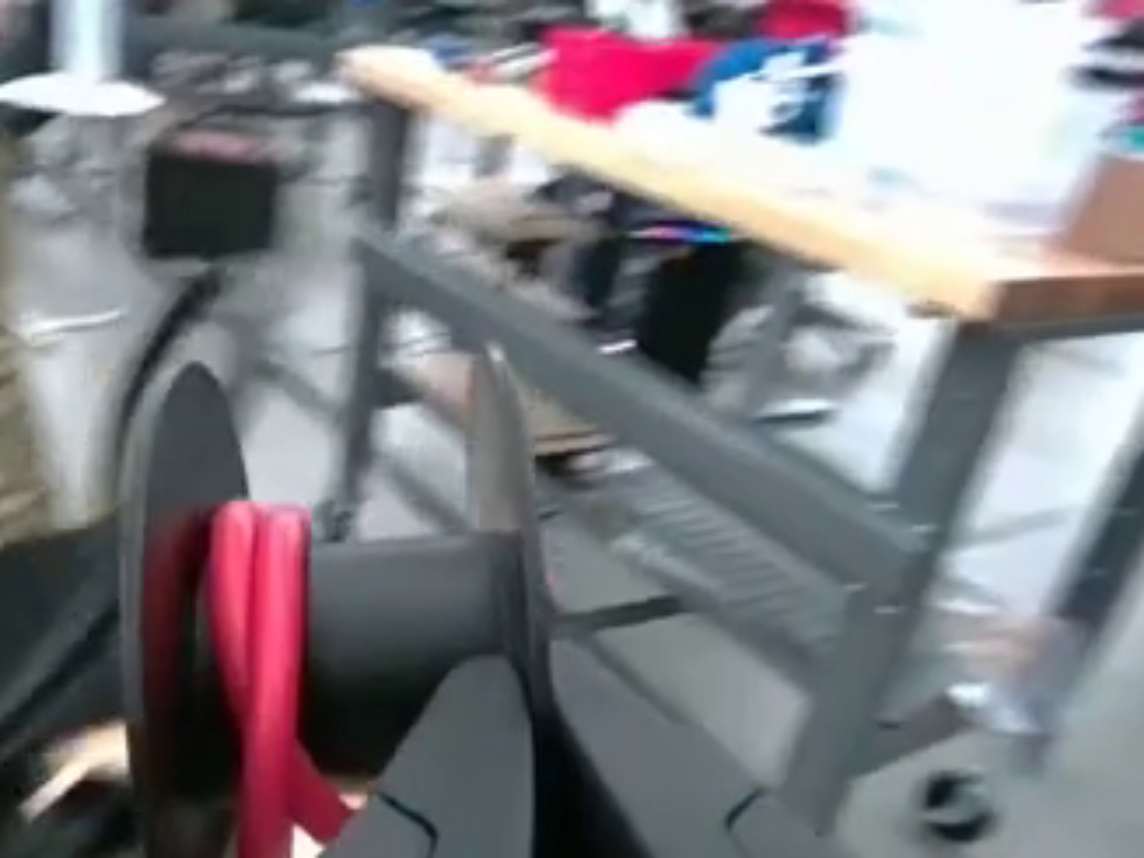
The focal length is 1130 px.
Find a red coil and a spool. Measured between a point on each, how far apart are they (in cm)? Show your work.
Red coil: at (288, 796), depth ≈ 11.9 cm
Spool: at (428, 604), depth ≈ 12.0 cm
Difference in the image plane ≈ 2.5 cm
Depth difference = 12.0 - 11.9 = 0.1 cm
Distance = √(difference in the image plane² + depth difference²) = √(2.5² + 0.1²) = 2.5 cm
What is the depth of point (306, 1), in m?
4.724
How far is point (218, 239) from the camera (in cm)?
391.1
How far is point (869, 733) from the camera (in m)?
1.332
